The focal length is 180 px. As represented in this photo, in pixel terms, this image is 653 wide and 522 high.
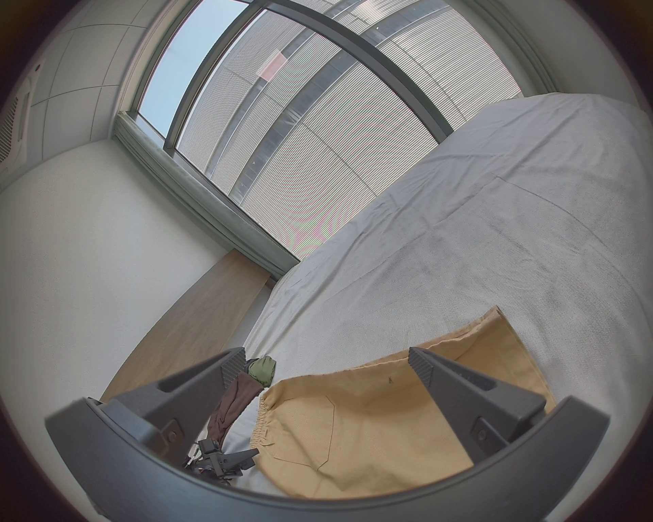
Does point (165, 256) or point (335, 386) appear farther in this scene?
point (165, 256)

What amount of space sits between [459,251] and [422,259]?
8.3cm

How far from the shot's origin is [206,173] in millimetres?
1221

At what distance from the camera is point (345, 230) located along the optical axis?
0.995 m

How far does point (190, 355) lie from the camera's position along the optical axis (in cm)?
72.8

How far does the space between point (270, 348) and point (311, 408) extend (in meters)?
0.425

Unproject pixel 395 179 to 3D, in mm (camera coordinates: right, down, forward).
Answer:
(454, -532, 1042)

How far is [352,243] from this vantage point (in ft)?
2.381

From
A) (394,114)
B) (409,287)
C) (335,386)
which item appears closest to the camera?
(335,386)

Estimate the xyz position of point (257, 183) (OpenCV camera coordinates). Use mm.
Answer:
(-512, -577, 1206)

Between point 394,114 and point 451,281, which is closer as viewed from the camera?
point 451,281

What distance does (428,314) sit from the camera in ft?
0.814

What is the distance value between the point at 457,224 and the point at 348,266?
1.210 feet

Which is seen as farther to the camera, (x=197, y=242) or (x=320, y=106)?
(x=197, y=242)

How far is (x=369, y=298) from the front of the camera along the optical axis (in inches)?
15.68

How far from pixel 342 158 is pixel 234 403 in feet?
4.338

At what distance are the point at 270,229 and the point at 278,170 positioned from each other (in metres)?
0.459

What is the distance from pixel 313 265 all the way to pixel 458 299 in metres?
0.803

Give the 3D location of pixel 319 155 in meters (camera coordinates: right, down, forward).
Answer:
(-0.038, -0.688, 1.043)

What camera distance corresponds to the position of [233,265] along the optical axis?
4.198ft

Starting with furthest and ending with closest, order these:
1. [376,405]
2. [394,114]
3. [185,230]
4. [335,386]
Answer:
[185,230] → [394,114] → [335,386] → [376,405]

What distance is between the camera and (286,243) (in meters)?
1.408

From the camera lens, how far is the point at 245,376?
48.4 cm
